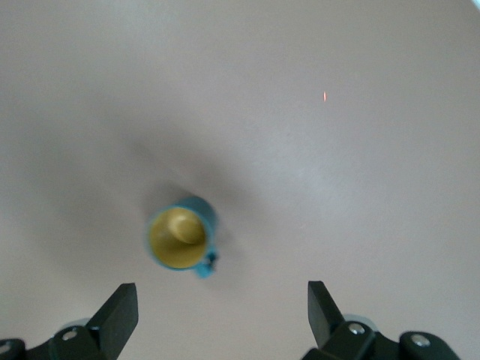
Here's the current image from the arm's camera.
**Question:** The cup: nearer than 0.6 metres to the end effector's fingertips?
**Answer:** yes

